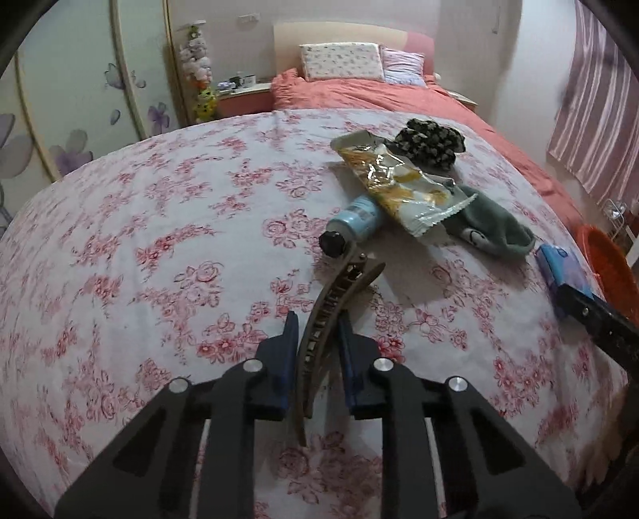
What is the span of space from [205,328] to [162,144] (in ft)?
1.08

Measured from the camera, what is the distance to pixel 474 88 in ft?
6.08

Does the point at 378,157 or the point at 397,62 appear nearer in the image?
the point at 378,157

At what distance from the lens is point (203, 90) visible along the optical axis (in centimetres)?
148.8

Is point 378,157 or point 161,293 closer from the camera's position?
point 161,293

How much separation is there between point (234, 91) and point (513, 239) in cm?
204.3

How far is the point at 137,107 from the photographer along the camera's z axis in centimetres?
96.4

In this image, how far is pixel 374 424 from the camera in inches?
3.83

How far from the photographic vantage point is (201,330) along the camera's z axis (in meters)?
0.13

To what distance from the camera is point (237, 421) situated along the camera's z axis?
0.174 feet

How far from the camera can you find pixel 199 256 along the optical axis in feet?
0.53

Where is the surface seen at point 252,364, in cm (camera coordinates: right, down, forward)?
(-2.3, 3.6, 7.7)

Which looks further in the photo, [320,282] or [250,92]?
[250,92]

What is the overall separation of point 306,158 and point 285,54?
2007 millimetres

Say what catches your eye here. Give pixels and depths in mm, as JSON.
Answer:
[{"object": "black cap", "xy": [331, 243], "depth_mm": 149}, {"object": "brown hair clip", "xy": [336, 304], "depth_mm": 113}, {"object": "black floral cloth", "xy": [431, 142], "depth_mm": 210}, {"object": "green sock", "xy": [491, 228], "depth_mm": 152}, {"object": "floral tablecloth", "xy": [160, 240], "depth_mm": 170}]

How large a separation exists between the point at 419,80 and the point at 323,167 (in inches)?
86.58

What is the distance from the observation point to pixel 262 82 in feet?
5.38

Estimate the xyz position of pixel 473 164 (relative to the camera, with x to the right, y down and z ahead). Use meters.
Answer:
(0.201, -0.126, 0.256)
